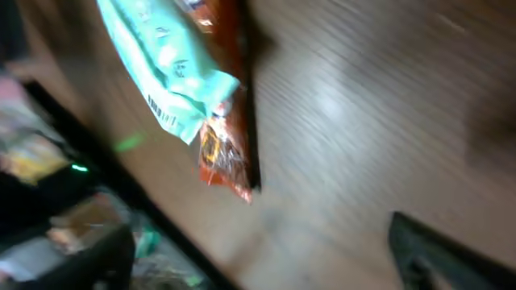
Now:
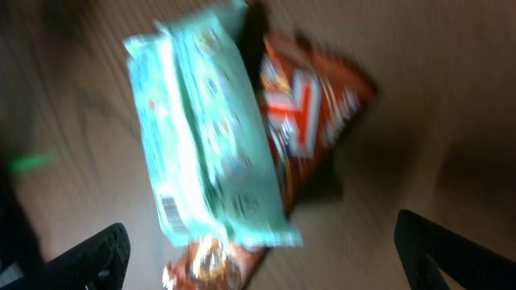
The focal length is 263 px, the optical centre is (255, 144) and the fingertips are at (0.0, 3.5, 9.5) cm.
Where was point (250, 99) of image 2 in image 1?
out of view
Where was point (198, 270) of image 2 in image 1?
[208, 155]
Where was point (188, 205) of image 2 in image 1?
[155, 96]
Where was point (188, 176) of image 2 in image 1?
[141, 70]
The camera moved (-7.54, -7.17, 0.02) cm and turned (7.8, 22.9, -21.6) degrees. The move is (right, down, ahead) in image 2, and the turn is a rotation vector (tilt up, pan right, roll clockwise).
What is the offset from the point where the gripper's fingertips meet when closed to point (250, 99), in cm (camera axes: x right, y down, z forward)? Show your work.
In image 1: out of view, so can't triangulate
Depth ≈ 11.3 cm
Right of the camera = (x − centre x) × depth ÷ focal length = (250 − 255) × 11.3 ÷ 263 = -0.2 cm
Down from the camera = (y − centre y) × depth ÷ focal length = (99 − 144) × 11.3 ÷ 263 = -1.9 cm
Offset = (right, down, depth) − fingertips = (-0.2, -1.9, 11.3) − (0.0, 3.5, 9.5) = (-0.2, -5.4, 1.8) cm
Would closing now pinch that exact spot? no
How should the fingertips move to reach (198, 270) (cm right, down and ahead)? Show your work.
In image 1: (208, 155)
Lens distortion: small
With the camera's turn undone = (208, 155) rotated by (-7.8, -22.9, 21.6) degrees = (77, 152)
Parallax in x = 77 − 198 = -121 px
Pixels from centre = 77 − 255 = -178 px
Depth = (focal length × move right − pixels from centre × move ahead) ÷ parallax = (263 × (-7.54) − (-178) × 0.02) ÷ (-121) = (-1983.02 − (-3.56)) ÷ (-121) = -1979.46 ÷ (-121) = 16.4 cm
Right of the camera ≈ -3.6 cm
Down from the camera ≈ 8.0 cm
Offset = (right, down, depth) − fingertips = (-3.6, 8.0, 16.4) − (0.0, 3.5, 9.5) = (-3.6, 4.5, 6.9) cm
Would closing now pinch that exact spot? no
